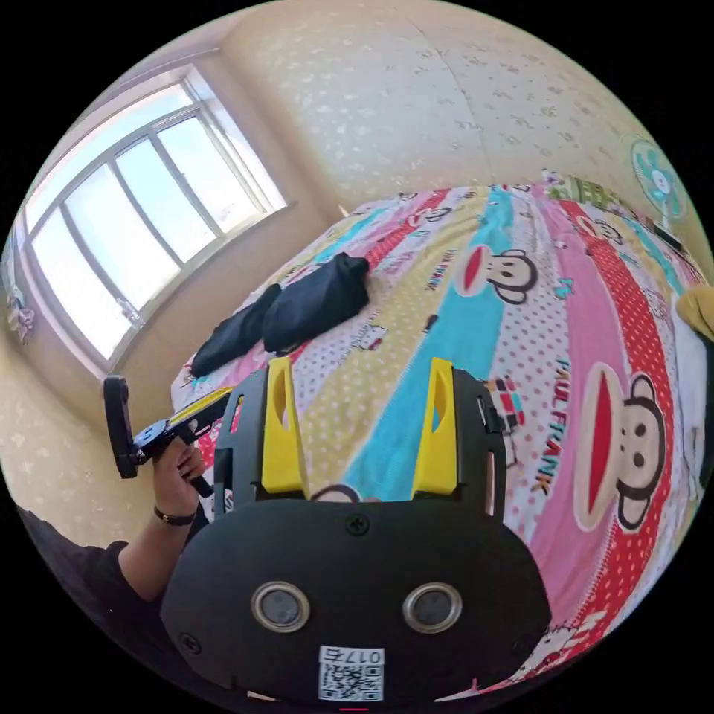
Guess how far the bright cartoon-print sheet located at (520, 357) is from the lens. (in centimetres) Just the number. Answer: 22.8
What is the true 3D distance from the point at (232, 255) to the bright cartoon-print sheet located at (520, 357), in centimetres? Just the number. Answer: 152.5
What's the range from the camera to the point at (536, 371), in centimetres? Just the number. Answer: 20.8
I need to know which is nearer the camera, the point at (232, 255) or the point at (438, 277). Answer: point at (438, 277)
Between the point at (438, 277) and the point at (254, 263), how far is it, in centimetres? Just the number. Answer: 130.1
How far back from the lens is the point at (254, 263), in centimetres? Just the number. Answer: 122.2
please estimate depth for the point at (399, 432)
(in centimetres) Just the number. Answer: 24.0
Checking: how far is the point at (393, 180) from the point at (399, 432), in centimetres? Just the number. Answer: 151.2
